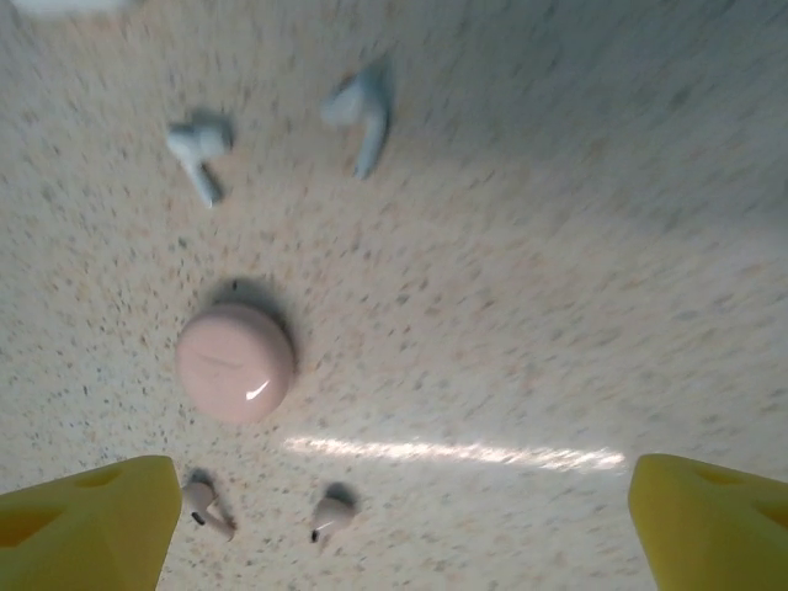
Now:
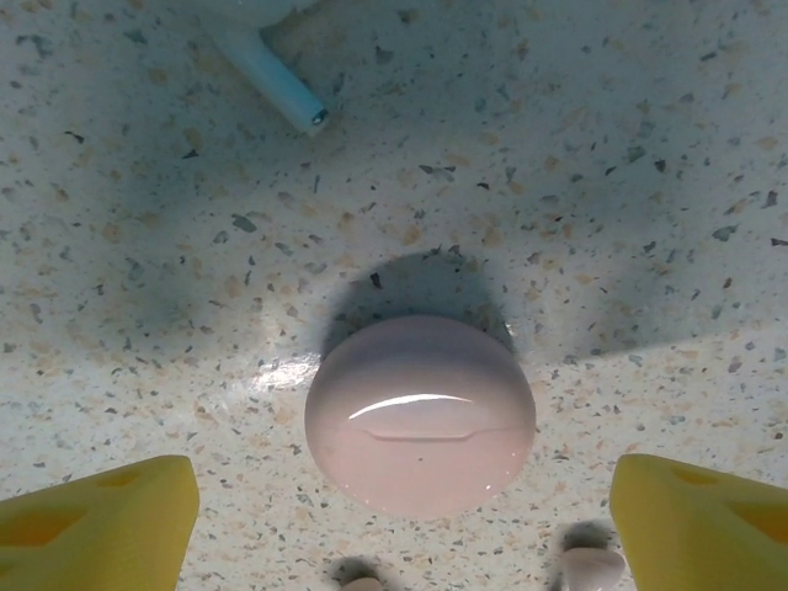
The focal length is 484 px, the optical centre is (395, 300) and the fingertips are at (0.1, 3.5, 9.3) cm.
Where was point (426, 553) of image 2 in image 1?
[243, 478]
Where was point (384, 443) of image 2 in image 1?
[202, 360]
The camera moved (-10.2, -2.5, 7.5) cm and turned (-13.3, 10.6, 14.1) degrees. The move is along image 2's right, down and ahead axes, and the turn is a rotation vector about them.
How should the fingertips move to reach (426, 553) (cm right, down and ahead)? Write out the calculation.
Same point in image 1: (243, 478)
Lens distortion: small
With the camera's turn undone = (243, 478) rotated by (13.3, -10.6, -14.1) degrees = (188, 409)
Shift in x = 188 − 426 = -238 px
Pixels from centre = 188 − 395 = -207 px
Depth = (focal length × move right − pixels from centre × move ahead) / shift = (484 × (-10.2) − (-207) × 7.5) / (-238) = (-4936.8 − (-1552.5)) / (-238) = -3384.3 / (-238) = 14.2 cm
Right of the camera = (x − centre x) × depth / focal length = (426 − 395) × 14.2 / 484 = 0.9 cm
Down from the camera = (y − centre y) × depth / focal length = (553 − 300) × 14.2 / 484 = 7.4 cm
From the fingertips = (right, down, depth) − fingertips = (0.9, 7.4, 14.2) − (0.1, 3.5, 9.3) = (0.8, 3.9, 4.9) cm
Between the fingers? no
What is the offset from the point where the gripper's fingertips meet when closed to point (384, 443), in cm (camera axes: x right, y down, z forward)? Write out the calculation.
Same point in image 1: (202, 360)
Lens distortion: small
With the camera's turn undone = (202, 360) rotated by (13.3, -10.6, -14.1) degrees = (102, 309)
Shift in x = 102 − 384 = -282 px
Pixels from centre = 102 − 395 = -293 px
Depth = (focal length × move right − pixels from centre × move ahead) / shift = (484 × (-10.2) − (-293) × 7.5) / (-282) = (-4936.8 − (-2197.5)) / (-282) = -2739.3 / (-282) = 9.7 cm
Right of the camera = (x − centre x) × depth / focal length = (384 − 395) × 9.7 / 484 = -0.2 cm
Down from the camera = (y − centre y) × depth / focal length = (443 − 300) × 9.7 / 484 = 2.9 cm
From the fingertips = (right, down, depth) − fingertips = (-0.2, 2.9, 9.7) − (0.1, 3.5, 9.3) = (-0.3, -0.6, 0.4) cm
Between the fingers? maybe
